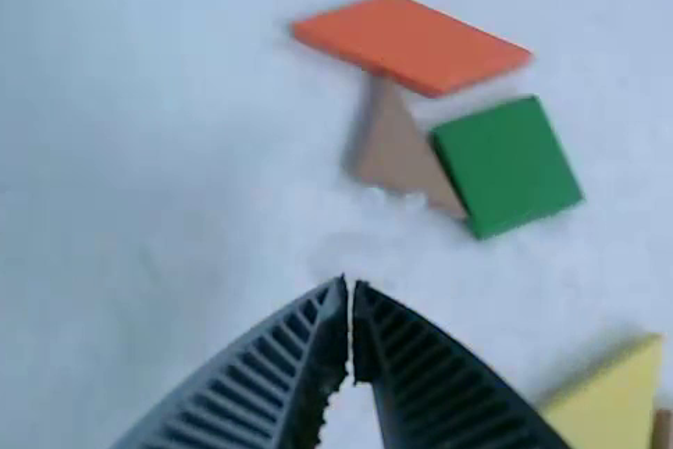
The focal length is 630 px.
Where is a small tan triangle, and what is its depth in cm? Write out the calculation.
Position in the image: (398, 160)
Edge pixels: (361, 180), (427, 143)
Span in pixels = sqrt((427 - 361)**2 + (180 - 143)**2) = 76 px
Real span ~ 2.3 cm
Depth = focal length * real span / span in pixels = 630 * 2.3 / 76 = 19.1 cm
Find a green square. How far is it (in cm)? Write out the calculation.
Position in the image: (502, 159)
Edge pixels: (481, 111), (530, 220)
Span in pixels = sqrt((530 - 481)**2 + (220 - 111)**2) = 120 px
Real span ~ 3.6 cm
Depth = focal length * real span / span in pixels = 630 * 3.6 / 120 = 18.9 cm
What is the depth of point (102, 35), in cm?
19.4
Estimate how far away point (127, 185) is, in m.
0.180
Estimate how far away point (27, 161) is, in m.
0.177
